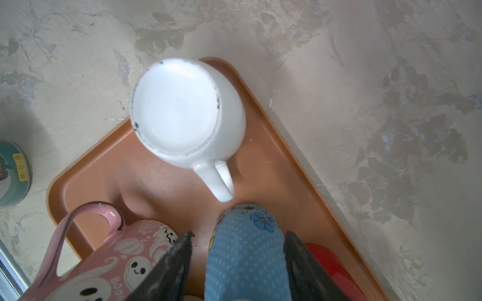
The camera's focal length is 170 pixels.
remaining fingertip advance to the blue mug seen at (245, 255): 1.6 cm
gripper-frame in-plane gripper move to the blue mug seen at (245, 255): right 0.6 cm, then down 3.3 cm
